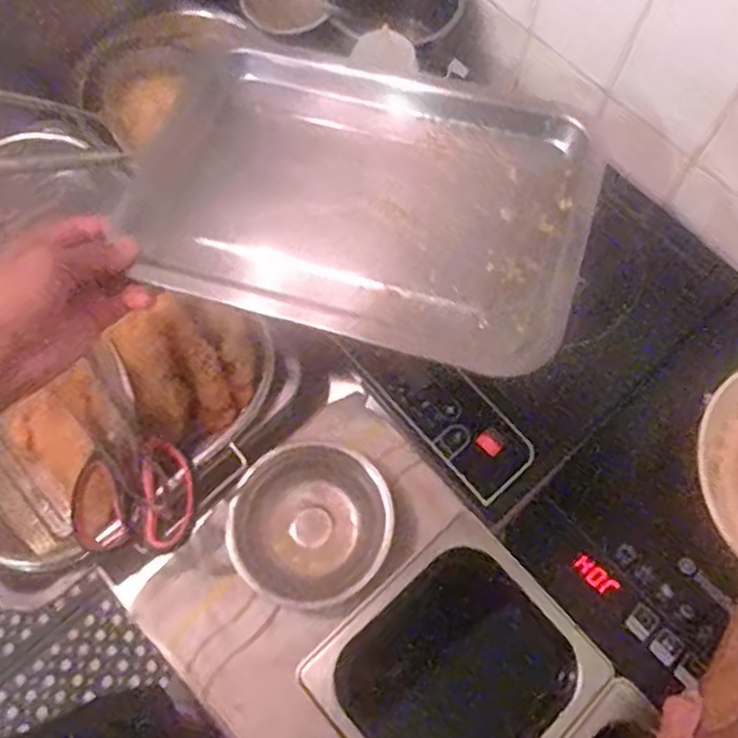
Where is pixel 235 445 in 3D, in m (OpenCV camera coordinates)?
(-0.111, 0.063, 0.610)

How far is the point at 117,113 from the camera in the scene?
713 mm

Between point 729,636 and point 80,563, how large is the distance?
48.3 cm

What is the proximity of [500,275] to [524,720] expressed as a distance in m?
0.32

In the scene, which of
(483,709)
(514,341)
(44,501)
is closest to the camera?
(514,341)

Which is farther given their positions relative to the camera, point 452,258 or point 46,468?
point 46,468

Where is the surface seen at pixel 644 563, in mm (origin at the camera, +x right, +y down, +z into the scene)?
(218, 153, 563)

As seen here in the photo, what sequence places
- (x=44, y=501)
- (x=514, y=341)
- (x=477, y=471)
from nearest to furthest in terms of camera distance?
(x=514, y=341) < (x=477, y=471) < (x=44, y=501)

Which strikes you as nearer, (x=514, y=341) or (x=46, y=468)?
(x=514, y=341)

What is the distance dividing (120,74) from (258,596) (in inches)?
20.44

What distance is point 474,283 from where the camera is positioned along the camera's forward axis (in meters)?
0.48

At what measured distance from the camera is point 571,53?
0.67 meters

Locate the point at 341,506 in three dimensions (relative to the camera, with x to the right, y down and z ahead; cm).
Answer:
(-2.3, 11.9, 63.3)

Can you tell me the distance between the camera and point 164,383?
60.8 centimetres

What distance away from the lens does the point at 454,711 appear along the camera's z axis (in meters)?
0.53

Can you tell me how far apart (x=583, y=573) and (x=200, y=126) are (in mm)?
458

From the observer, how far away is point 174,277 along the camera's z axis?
0.50 meters

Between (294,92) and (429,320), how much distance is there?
0.23 metres

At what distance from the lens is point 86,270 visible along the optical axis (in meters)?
0.47

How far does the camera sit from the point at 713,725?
0.47 metres

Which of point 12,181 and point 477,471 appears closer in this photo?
point 477,471

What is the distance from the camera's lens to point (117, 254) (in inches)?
19.21

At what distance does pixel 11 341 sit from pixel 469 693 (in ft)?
1.30
